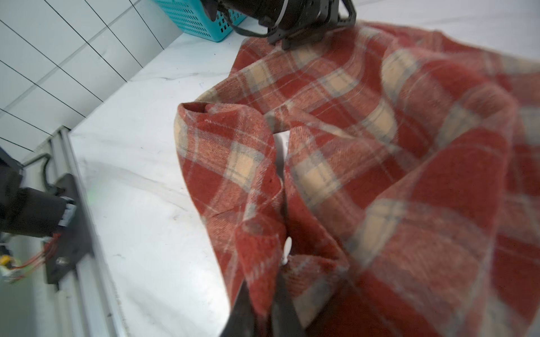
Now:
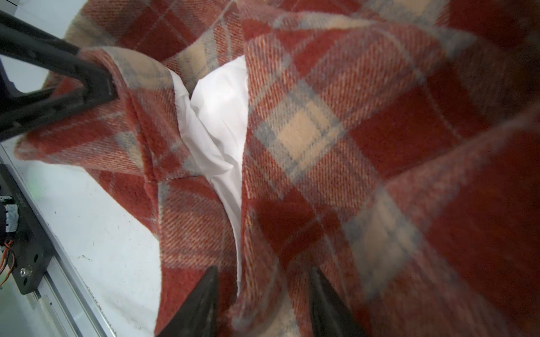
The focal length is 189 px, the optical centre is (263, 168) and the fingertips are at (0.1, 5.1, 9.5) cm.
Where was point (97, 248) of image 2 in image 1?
[134, 249]
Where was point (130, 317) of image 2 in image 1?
[146, 312]
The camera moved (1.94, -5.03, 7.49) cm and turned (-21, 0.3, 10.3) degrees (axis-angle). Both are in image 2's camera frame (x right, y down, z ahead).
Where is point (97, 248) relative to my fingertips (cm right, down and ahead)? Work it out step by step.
Same point in image 1: (134, 249)
Lens distortion: small
With the camera's turn undone = (134, 249) rotated by (21, -0.3, -10.3) degrees = (154, 195)
Disparity in x = 154 - 97 = 57 px
Pixels from centre = 154 - 263 = -109 px
Depth = (focal length * move right - pixels from centre * move ahead) / disparity = (189 * 1.94 - (-109) * 7.49) / 57 = (366.66 - (-816.41)) / 57 = 1183.07 / 57 = 20.8 cm
Right of the camera ≈ -18.3 cm
Down from the camera ≈ 8.3 cm
Offset = (right, down, depth) - fingertips = (-18.3, 8.3, 20.8) - (0.1, 5.1, 9.5) = (-18.4, 3.2, 11.3) cm
Between the fingers? no
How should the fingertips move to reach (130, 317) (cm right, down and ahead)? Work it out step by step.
Same point in image 1: (146, 312)
Lens distortion: small
With the camera's turn undone = (146, 312) rotated by (21, -0.3, -10.3) degrees = (183, 238)
Disparity in y = 238 - 317 = -79 px
Pixels from centre = 238 - 168 = 70 px
Depth = (focal length * move down - pixels from centre * move ahead) / disparity = (189 * (-5.03) - 70 * 7.49) / (-79) = (-950.67 - 524.3) / (-79) = -1474.97 / (-79) = 18.7 cm
Right of the camera ≈ -13.2 cm
Down from the camera ≈ 13.8 cm
Offset = (right, down, depth) - fingertips = (-13.2, 13.8, 18.7) - (0.1, 5.1, 9.5) = (-13.3, 8.7, 9.2) cm
Between the fingers? no
